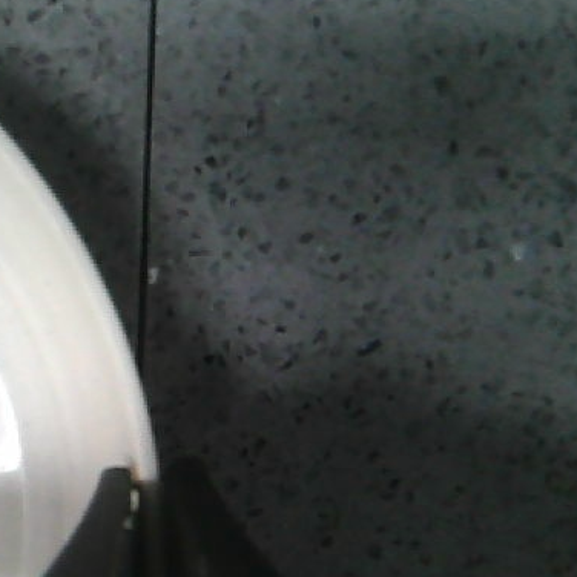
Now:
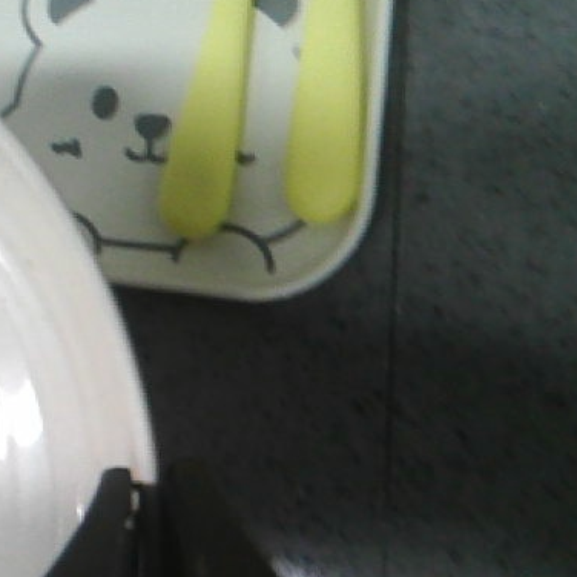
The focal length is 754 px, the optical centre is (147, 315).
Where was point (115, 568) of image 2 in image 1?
on the gripper
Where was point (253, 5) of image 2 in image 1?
out of view
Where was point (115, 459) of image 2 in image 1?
moved
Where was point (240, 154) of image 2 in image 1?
out of view
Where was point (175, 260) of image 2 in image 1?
out of view
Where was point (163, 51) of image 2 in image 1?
out of view
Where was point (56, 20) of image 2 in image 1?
out of view
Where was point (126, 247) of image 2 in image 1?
out of view
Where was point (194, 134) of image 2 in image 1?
out of view
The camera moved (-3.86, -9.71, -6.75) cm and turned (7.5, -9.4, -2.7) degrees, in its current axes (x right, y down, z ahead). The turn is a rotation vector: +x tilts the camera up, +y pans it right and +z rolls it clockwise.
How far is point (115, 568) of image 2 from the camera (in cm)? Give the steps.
In image 1: it moves with the camera, so can't triangulate
Estimated depth ~ 8.3 cm
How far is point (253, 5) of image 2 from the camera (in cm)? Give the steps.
In image 1: out of view, so can't triangulate
Estimated depth ~ 24.3 cm
